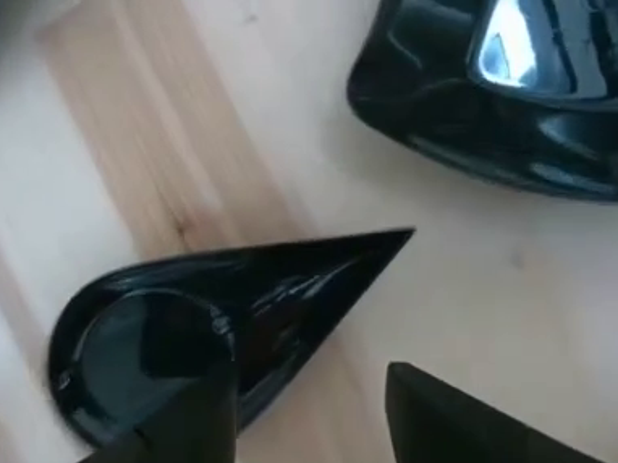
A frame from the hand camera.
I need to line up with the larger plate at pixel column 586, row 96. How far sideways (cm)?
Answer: It comes to 4.6 cm right.
